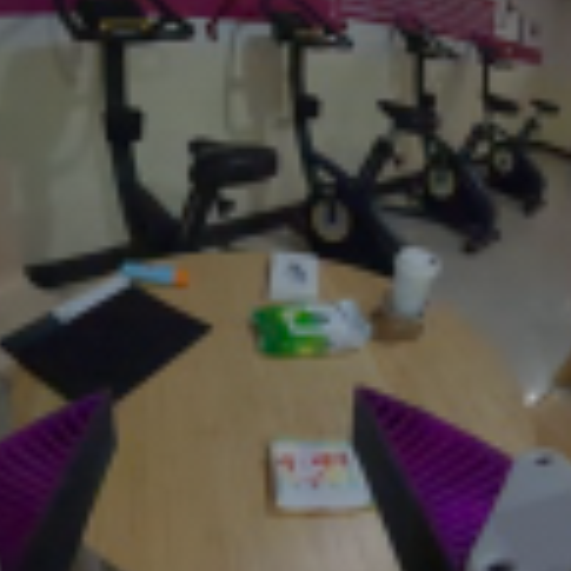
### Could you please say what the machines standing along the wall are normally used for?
They are normally used for indoor exercise by pedalling.

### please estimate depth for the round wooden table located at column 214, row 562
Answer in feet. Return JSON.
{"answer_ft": 1.8}

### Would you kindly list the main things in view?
Exercise bikes, a table, a green and white packet, a white cylindrical container, a dark flat item, a white square item with coloured markings, and gripper jaws.

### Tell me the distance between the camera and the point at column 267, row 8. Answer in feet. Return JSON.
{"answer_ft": 7.7}

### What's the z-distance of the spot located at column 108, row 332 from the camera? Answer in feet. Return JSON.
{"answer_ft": 2.9}

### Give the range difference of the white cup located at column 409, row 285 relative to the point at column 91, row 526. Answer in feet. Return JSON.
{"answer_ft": 1.5}

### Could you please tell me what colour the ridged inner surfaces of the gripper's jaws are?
The ridged inner surfaces of the jaws are purple.

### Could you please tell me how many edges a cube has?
Twelve edges.

